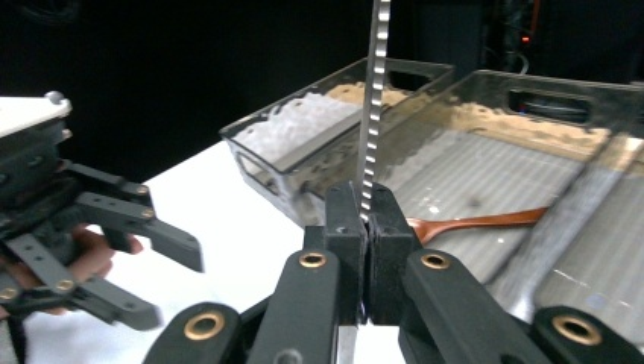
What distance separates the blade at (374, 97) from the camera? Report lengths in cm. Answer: 8.2 cm
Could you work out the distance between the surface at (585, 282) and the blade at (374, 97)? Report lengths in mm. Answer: 250 mm
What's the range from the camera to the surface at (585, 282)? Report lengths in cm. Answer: 23.4 cm
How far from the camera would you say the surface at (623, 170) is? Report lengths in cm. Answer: 29.8 cm
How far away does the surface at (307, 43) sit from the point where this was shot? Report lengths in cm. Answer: 120.2 cm
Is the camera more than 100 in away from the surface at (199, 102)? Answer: no
